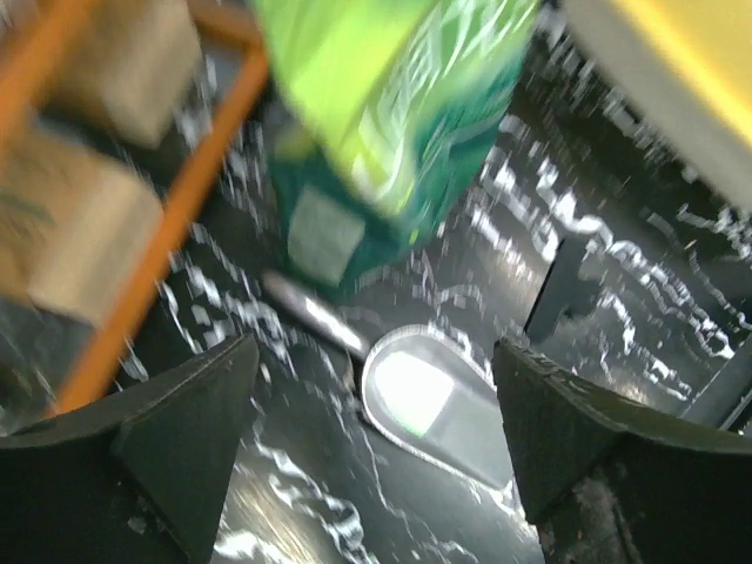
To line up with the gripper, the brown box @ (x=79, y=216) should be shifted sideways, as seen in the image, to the right.
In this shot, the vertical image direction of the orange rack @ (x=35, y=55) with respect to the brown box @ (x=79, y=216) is up.
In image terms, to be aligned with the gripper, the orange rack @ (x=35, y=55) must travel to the right.
